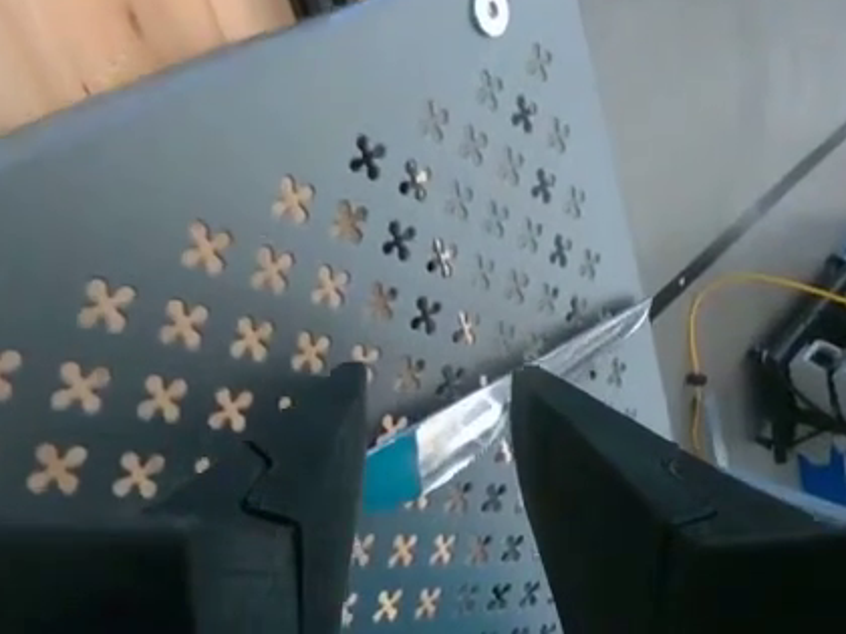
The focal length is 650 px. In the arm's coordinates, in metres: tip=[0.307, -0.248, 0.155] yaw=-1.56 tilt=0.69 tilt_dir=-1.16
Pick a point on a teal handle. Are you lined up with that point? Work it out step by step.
Teal handle: pixel (391, 478)
Where the gripper would land, going straight down: (407, 371)
Offset right in the picture ≈ -0.005 m
Offset up in the picture ≈ -0.019 m
Picture right, in the arm's axes = (cos(yaw), sin(yaw)) = (cos(-1.56), sin(-1.56)) = (0.011, -1.000)
Picture up, in the arm's axes = (-sin(yaw), cos(yaw)) = (1.000, 0.011)
Move = offset right × picture right + offset up × picture up = -0.005 × (0.011, -1.000) + (-0.019) × (1.000, 0.011) = (-0.019, 0.005) m
New position = tip + move = (0.307, -0.248) + (-0.019, 0.005) = (0.288, -0.243) m
Distance to move = √((-0.019)² + 0.005²) = 0.01965 m
Lined up (within 0.02 m)? 0.01965 < 0.02, so yes
